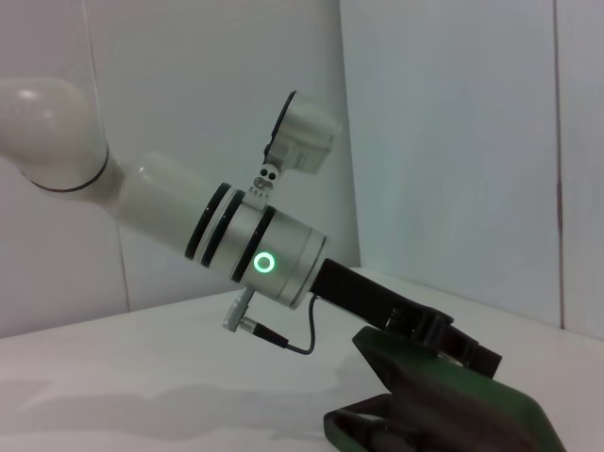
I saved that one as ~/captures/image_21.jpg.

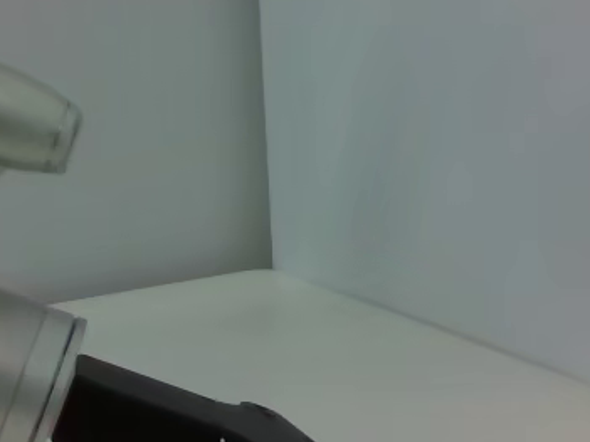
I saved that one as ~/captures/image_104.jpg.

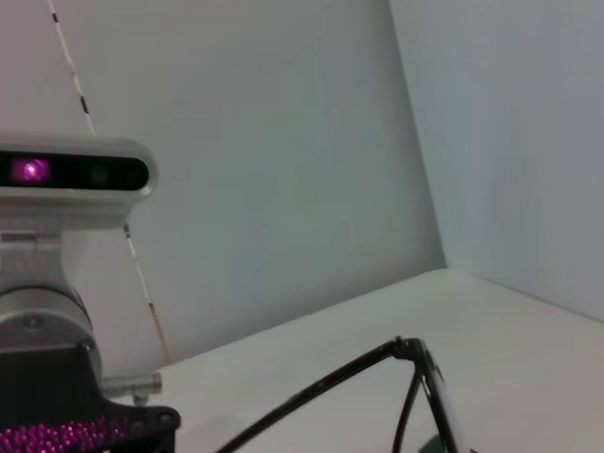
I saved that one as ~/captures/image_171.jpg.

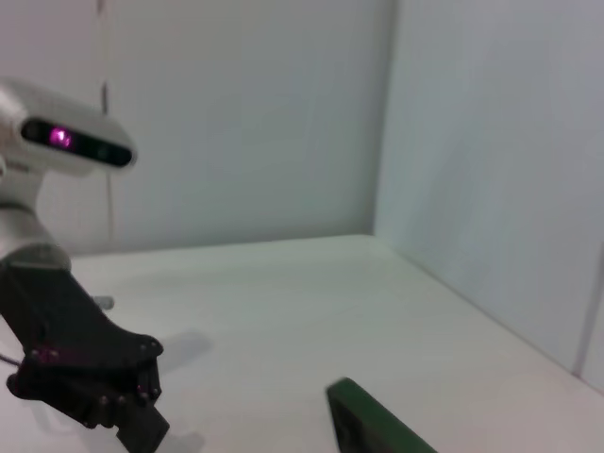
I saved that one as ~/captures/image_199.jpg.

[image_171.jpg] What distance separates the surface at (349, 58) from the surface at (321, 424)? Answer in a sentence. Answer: From the surface at (349, 58) to the surface at (321, 424) it is 16.6 inches.
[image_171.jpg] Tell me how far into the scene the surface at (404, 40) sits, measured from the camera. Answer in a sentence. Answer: The surface at (404, 40) is at a depth of 30.6 inches.
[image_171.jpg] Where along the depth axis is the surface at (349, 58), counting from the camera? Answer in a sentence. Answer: From the lens, the surface at (349, 58) is about 30.2 inches away.
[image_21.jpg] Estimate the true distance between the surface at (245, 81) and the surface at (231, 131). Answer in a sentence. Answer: The segment joining the surface at (245, 81) and the surface at (231, 131) has a length of 2.9 inches.
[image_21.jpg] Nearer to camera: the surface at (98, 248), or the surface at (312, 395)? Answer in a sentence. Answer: Between the surface at (312, 395) and the surface at (98, 248), the nearer to the camera turns out to be the surface at (312, 395).
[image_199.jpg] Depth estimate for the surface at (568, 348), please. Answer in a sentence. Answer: Relative to the camera, the surface at (568, 348) sits at a depth of 21.2 inches.
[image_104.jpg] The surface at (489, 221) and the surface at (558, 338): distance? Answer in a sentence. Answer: The distance separating the surface at (489, 221) and the surface at (558, 338) is roughly 3.5 inches.
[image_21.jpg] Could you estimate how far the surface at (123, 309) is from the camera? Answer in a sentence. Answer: The surface at (123, 309) lies at roughly 29.8 inches from the camera.
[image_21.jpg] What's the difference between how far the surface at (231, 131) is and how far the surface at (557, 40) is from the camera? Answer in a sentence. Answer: From the viewpoint, the surface at (231, 131) is farther than the surface at (557, 40) by approximately 9.6 inches.
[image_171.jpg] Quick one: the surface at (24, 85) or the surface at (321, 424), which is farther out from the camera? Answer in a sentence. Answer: Of the surface at (321, 424) and the surface at (24, 85), the camera is farther from the surface at (24, 85).
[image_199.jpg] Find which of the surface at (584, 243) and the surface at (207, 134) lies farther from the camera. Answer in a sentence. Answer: Of the surface at (584, 243) and the surface at (207, 134), the more distant from the viewpoint is the surface at (207, 134).
